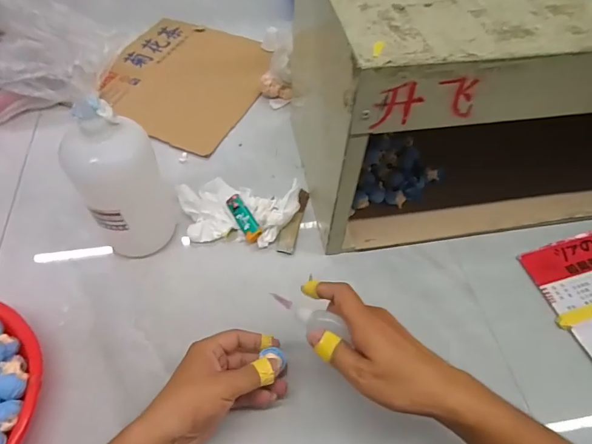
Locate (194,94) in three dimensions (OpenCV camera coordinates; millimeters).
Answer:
(-192, -241, 770)

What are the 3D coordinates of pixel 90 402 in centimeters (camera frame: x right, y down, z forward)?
(-21.3, 18.6, 42.1)

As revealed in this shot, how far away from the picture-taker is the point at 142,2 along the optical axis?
92.1 centimetres

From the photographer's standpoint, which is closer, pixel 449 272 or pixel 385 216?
pixel 449 272

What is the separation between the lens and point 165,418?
1.135 ft

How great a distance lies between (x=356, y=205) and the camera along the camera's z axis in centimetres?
56.4

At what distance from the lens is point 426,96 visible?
1.185ft

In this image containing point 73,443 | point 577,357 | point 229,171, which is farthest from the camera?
point 229,171

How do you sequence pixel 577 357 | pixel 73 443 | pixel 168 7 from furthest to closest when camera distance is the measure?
pixel 168 7
pixel 577 357
pixel 73 443

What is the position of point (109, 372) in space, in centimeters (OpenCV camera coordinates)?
(-20.2, 16.3, 44.3)

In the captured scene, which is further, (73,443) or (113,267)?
(113,267)

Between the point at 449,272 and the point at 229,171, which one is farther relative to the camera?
the point at 229,171

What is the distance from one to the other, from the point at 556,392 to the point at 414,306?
20.6 cm

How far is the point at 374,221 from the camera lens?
1.885ft

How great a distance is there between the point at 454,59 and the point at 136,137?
319mm

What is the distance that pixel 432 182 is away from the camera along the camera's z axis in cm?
60.4

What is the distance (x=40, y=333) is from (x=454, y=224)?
1.770ft

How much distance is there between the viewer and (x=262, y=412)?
422 millimetres

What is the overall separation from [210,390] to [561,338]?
416 millimetres

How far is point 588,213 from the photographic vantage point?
1.910ft

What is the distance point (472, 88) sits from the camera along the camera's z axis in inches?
14.23

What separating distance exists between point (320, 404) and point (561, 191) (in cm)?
47.3

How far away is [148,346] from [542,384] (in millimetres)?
484
